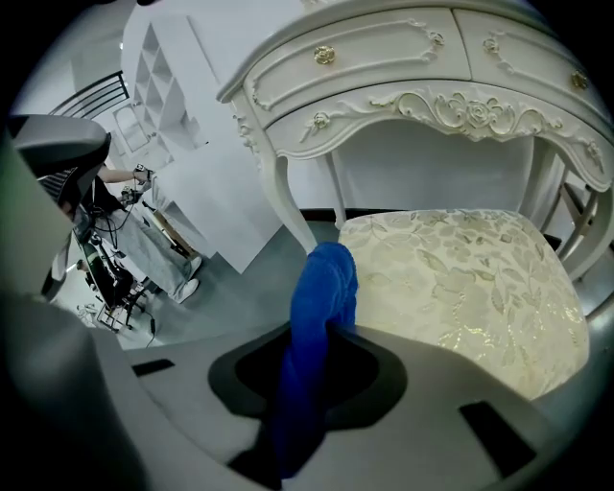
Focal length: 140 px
The distance from the camera to the spot at pixel (199,151) is 0.57 m.
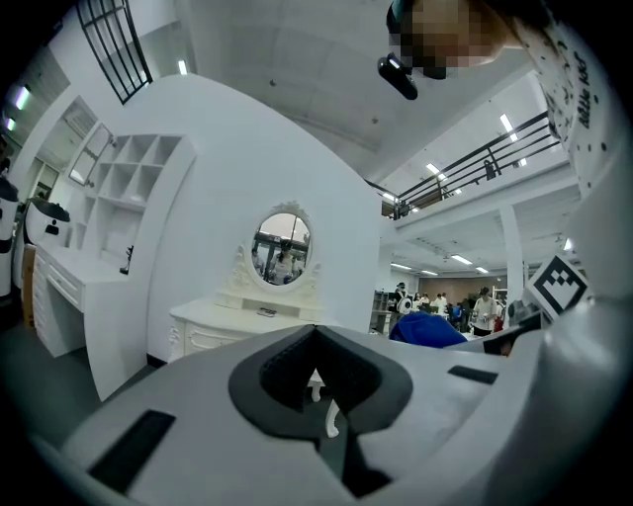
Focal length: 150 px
The distance from the camera to the spot at pixel (250,170) is 1.12 m.
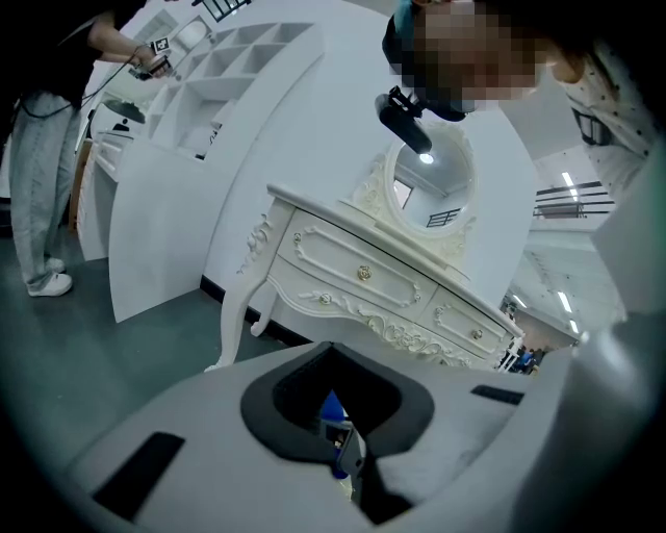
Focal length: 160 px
The distance from the camera to the spot at pixel (402,269) is 0.35 m.
